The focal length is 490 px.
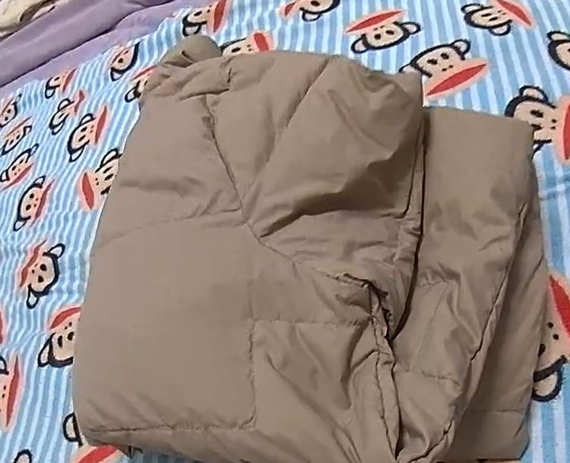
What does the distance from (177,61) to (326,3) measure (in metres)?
0.242

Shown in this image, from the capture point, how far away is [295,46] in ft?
1.772

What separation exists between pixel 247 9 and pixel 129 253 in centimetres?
44.2

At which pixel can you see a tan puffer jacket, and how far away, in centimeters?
[312, 291], 23.5 centimeters

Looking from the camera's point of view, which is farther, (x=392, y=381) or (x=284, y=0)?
(x=284, y=0)

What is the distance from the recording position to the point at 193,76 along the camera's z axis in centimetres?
38.0

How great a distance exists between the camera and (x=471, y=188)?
258 mm

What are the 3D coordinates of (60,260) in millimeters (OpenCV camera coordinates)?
(-243, 20, 489)

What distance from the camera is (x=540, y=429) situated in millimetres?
249

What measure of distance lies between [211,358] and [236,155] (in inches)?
5.00

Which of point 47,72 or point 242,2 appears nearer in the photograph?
point 242,2

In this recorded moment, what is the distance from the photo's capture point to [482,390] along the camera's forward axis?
24.8 cm

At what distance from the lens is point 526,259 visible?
0.905ft

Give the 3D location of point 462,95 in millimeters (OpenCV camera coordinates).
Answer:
(155, -132, 412)

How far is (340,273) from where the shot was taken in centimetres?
23.3

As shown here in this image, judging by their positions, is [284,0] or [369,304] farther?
[284,0]

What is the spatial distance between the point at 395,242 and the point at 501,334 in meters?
0.084

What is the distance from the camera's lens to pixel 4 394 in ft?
1.355
